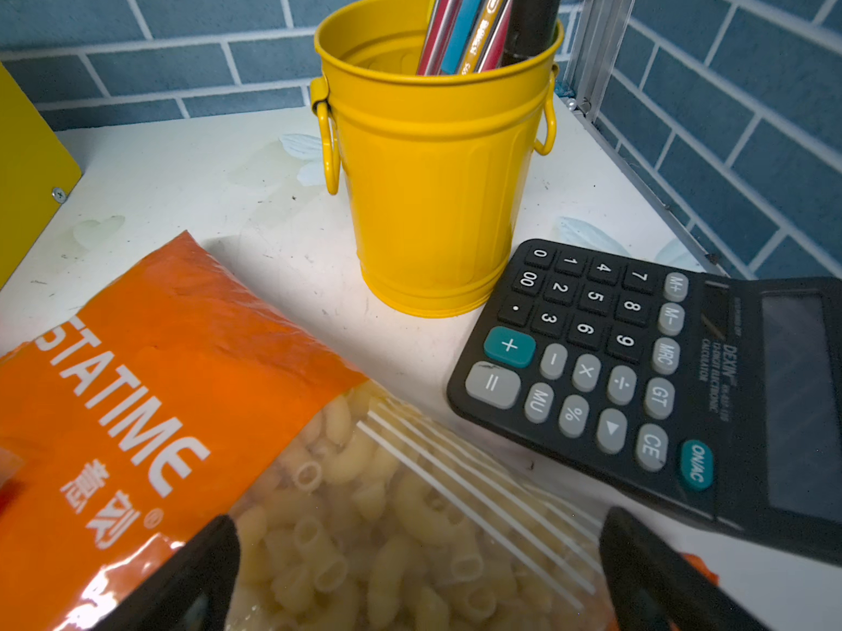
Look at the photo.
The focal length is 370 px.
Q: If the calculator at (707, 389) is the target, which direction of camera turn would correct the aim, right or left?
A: right
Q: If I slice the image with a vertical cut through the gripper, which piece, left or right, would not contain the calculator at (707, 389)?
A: left
